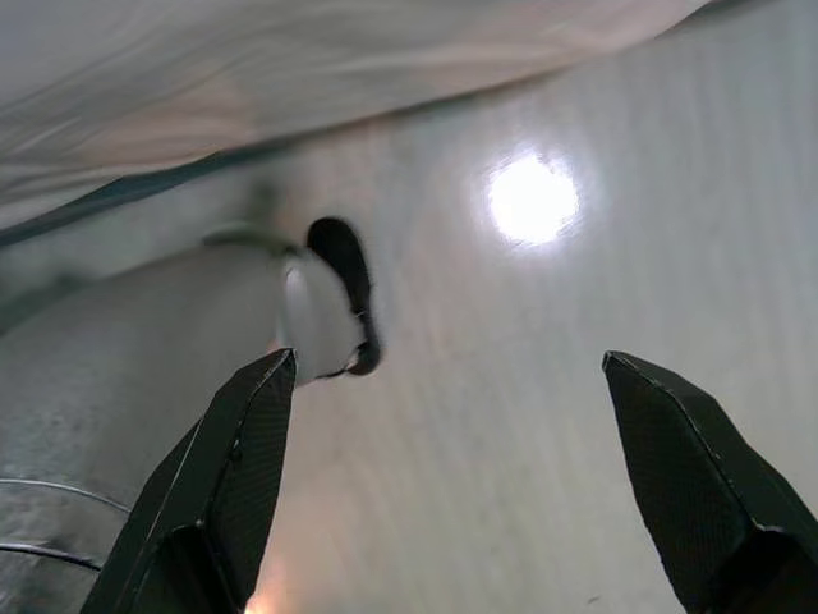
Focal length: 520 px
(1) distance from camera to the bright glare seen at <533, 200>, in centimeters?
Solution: ~60.0 cm.
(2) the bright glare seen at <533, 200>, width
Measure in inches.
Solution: ~4.1 in.
